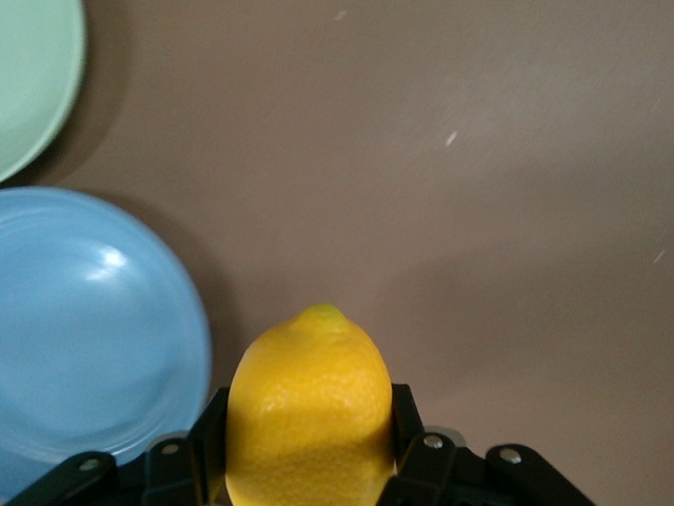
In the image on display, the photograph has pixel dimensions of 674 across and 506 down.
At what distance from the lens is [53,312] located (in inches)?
10.00

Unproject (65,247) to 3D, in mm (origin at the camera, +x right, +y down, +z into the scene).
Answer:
(-167, -5, 246)

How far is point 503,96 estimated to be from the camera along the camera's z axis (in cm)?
25.3

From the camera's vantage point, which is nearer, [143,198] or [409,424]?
[409,424]

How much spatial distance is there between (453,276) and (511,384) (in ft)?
0.28

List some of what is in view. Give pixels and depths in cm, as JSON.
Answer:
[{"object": "lemon", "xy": [310, 409], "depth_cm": 12.3}]

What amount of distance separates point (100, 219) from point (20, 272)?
0.218 feet

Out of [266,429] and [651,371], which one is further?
[651,371]

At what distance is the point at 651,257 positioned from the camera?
0.26 m

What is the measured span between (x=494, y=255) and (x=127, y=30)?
26.7 cm

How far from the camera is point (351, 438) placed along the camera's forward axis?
0.12 metres

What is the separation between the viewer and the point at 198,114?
250 millimetres

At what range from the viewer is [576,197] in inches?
10.23

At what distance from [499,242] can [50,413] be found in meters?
0.31

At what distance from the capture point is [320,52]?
0.815 feet

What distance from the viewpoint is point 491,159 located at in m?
0.26

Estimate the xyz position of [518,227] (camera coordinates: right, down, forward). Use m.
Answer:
(0.115, -0.018, 0.261)

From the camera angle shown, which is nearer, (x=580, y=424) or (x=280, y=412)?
(x=280, y=412)
